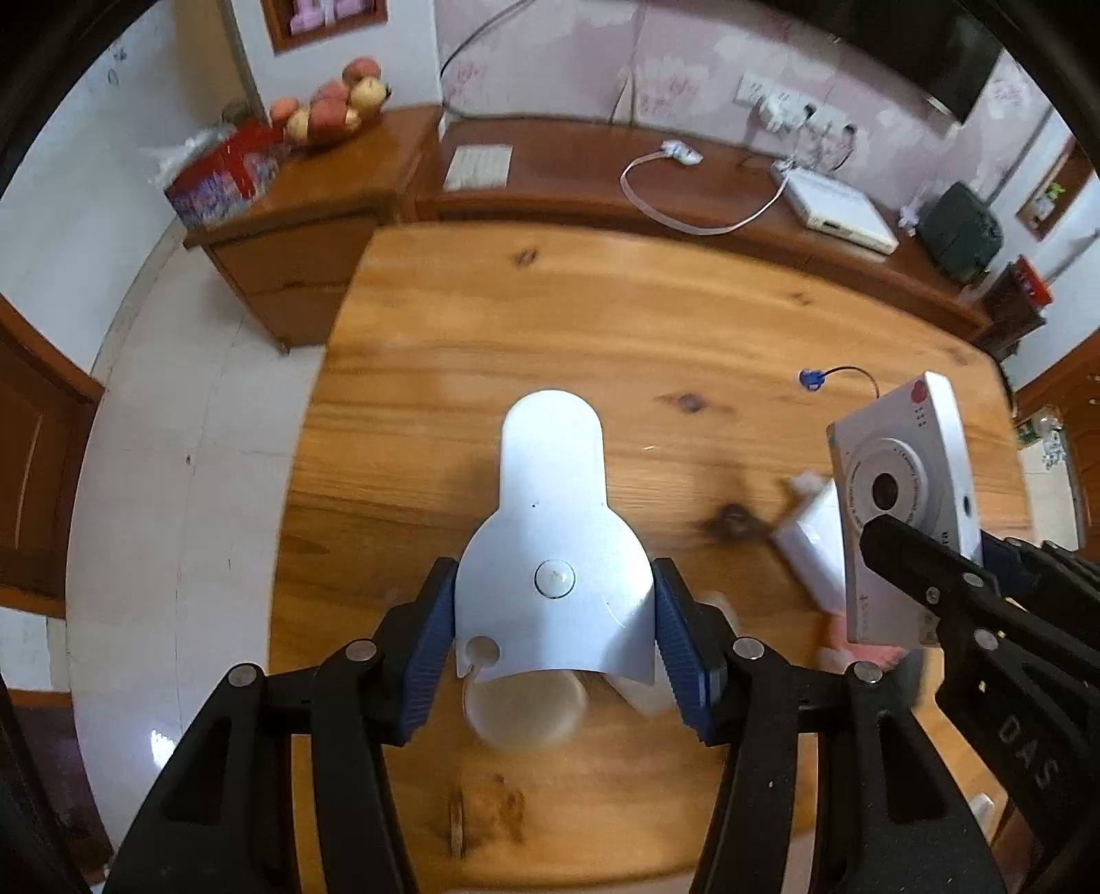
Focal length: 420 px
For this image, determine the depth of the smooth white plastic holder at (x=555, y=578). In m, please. 0.103 m
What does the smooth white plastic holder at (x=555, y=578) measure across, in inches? 1.7 in
